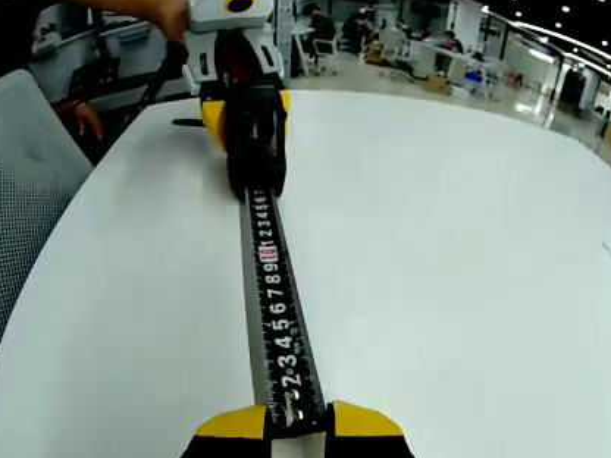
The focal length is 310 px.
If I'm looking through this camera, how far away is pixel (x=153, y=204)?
Approximately 9.8 in.

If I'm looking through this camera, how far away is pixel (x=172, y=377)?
Approximately 5.2 in.

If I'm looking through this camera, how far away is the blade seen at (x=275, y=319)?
Approximately 5.8 in.

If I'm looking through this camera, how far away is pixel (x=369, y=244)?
Approximately 8.6 in.

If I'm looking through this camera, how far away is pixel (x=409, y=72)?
Approximately 166.1 in.

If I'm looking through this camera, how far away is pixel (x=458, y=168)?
Approximately 13.0 in.

